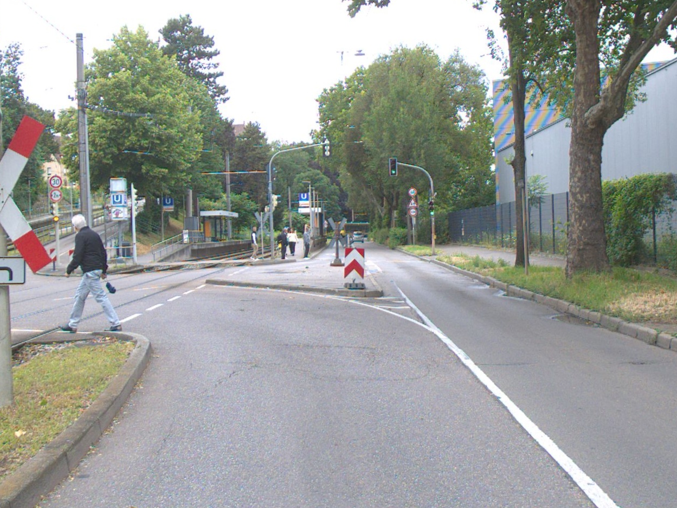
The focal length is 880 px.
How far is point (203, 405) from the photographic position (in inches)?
304

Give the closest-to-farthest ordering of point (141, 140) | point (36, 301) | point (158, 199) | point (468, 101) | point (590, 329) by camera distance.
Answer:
point (590, 329)
point (36, 301)
point (141, 140)
point (158, 199)
point (468, 101)

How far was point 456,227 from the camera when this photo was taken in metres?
70.8

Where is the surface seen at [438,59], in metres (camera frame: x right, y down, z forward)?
(8.64, -16.03, 75.20)

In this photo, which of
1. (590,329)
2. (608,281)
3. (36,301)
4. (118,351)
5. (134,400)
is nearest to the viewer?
(134,400)

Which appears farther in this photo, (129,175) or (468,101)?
(468,101)

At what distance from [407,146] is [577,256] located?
48498 millimetres

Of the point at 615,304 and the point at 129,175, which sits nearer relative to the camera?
the point at 615,304

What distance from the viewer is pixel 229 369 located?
32.0 feet

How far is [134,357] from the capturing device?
32.6 feet

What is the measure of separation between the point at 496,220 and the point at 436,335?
40.1 metres

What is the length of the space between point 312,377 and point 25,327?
751 centimetres

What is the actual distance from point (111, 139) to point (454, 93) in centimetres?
2929

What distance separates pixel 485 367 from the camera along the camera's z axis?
33.2 feet

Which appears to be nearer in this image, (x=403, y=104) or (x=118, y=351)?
(x=118, y=351)

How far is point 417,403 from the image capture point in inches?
312

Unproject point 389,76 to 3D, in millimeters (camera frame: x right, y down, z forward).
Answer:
(4067, -13301, 68458)

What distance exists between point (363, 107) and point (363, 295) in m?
56.1

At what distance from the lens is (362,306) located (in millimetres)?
18261

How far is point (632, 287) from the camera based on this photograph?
17.3 meters

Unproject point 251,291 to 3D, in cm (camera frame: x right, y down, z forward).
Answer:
(-221, 92, 2244)

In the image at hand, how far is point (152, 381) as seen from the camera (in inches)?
352

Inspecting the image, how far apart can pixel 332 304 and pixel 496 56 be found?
45.0 ft
